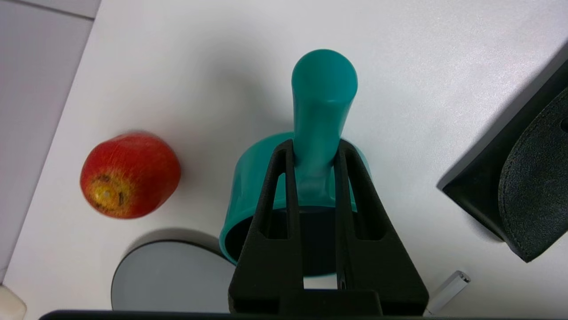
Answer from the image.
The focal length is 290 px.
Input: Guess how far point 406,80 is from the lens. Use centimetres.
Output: 23 centimetres
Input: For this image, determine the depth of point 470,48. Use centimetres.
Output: 21 centimetres
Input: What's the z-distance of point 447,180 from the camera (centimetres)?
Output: 23 centimetres
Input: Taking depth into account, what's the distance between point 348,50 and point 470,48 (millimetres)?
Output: 88 millimetres
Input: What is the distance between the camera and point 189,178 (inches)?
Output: 12 inches
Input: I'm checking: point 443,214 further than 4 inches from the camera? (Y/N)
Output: Y
